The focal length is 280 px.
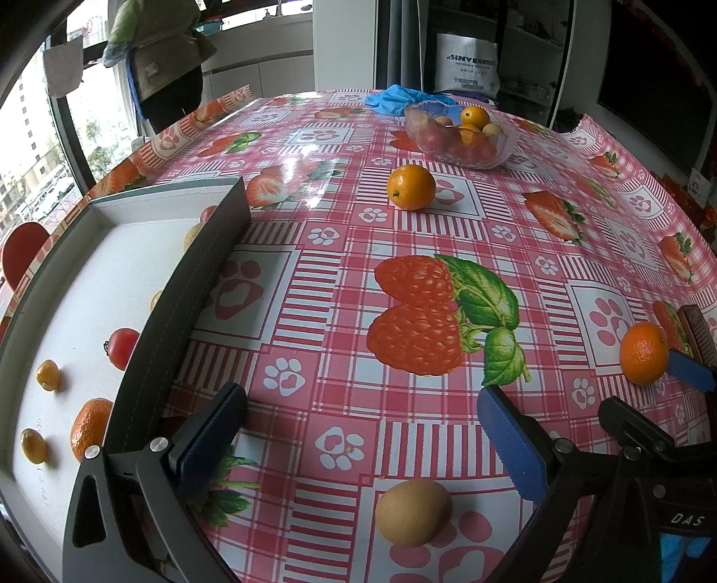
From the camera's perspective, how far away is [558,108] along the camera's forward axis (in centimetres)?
106.0

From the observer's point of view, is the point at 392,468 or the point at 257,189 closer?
the point at 392,468

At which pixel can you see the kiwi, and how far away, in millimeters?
[412,511], 68 millimeters

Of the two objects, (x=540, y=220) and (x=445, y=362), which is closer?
(x=445, y=362)

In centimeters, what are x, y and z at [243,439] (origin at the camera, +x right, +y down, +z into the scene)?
(-5.0, 5.6, 9.9)

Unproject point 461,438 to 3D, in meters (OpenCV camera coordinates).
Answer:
(0.042, 0.055, 0.101)

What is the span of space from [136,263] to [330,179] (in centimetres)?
17.3

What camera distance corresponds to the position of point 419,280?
15.1cm

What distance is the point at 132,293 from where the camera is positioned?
0.139m

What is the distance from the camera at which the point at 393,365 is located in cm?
12.2

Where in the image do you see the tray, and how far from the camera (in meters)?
(188, 278), 0.121 meters

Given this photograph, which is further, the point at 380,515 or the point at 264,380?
the point at 264,380

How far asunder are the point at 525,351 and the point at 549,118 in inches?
74.52

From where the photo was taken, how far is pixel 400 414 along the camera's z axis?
0.109m

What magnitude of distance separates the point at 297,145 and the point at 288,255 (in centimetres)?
18.7

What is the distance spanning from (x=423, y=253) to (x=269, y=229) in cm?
10.4

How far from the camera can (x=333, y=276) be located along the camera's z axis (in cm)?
15.1

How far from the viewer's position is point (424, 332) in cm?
13.2

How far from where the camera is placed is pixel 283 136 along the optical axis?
29.0cm
